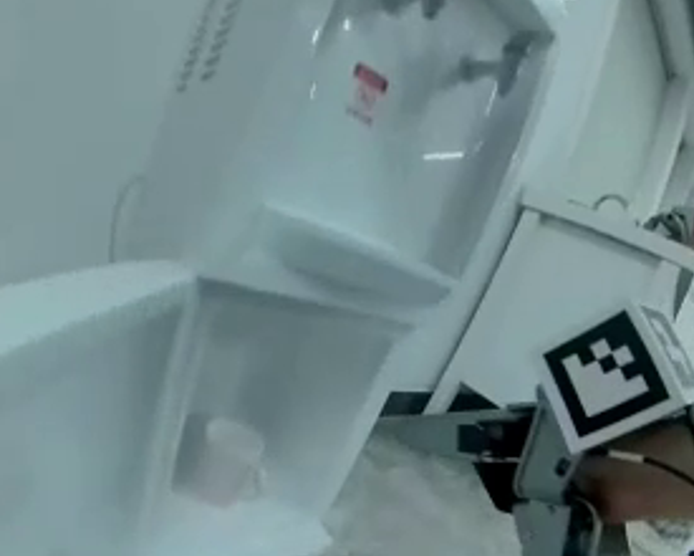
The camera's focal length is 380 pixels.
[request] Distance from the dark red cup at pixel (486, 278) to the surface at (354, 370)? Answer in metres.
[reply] not in frame
